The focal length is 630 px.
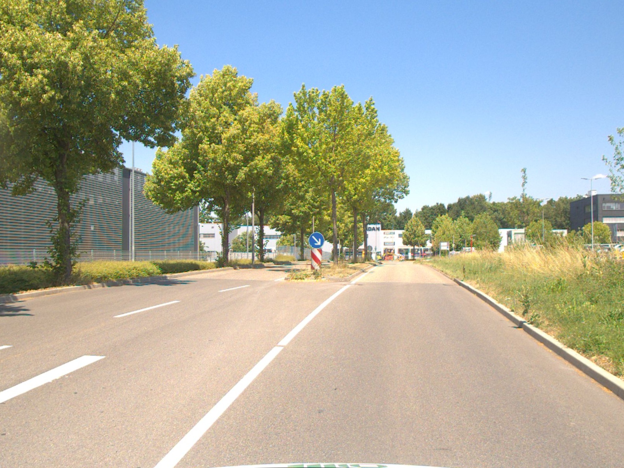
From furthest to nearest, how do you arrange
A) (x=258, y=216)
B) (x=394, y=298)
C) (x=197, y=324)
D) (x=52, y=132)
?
(x=258, y=216)
(x=52, y=132)
(x=394, y=298)
(x=197, y=324)

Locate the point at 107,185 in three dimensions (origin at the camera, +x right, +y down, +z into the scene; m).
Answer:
(-14.78, -3.36, 45.19)

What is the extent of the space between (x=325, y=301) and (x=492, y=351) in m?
6.00

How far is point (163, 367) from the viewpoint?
6931mm

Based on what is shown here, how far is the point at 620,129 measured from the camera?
52.2 ft

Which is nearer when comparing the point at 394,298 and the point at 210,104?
the point at 394,298

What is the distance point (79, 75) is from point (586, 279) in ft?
42.3

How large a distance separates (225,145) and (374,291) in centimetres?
1524

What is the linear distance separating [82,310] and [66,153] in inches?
279

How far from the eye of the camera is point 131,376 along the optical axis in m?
6.51

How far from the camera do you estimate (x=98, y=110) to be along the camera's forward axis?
55.7 feet

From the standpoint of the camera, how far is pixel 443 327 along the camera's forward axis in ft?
36.2

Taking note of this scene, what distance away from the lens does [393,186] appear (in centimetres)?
5376

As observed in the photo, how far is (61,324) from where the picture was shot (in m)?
10.2

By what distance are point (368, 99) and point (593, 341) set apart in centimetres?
2278

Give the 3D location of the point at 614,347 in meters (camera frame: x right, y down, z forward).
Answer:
(3.90, 1.39, 8.16)

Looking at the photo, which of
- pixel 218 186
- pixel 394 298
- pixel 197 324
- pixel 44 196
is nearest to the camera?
pixel 197 324

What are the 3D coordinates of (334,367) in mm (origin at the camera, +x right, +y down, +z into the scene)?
(255, 1475, 7306)

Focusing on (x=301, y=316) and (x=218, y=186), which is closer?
(x=301, y=316)

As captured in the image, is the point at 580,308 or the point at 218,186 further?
the point at 218,186

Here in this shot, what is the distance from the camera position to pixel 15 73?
14623 mm

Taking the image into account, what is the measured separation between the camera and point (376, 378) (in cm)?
685

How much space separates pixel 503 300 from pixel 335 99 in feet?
56.4
